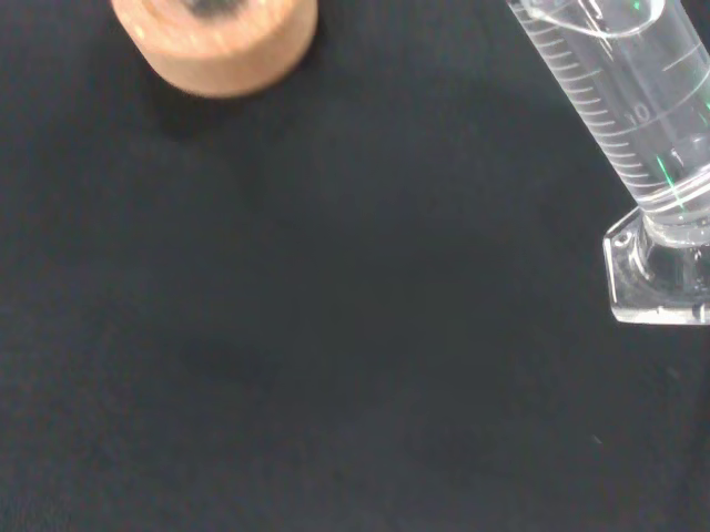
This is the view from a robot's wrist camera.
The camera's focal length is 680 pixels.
1. From the camera's point of view, is the surface at (630, 495) more than 200 mm away?
A: No B: Yes
B: Yes
2. What's the z-distance of the surface at (455, 88) from the camera?
A: 591 mm B: 281 mm
B: 281 mm
3. Find the distance between the surface at (455, 88) and the surface at (333, 221).
A: 20 mm B: 31 mm C: 76 mm D: 48 mm
C: 76 mm
4. Tell me the distance from the viewpoint to the surface at (653, 405).
A: 114 mm B: 245 mm C: 526 mm D: 53 mm
B: 245 mm
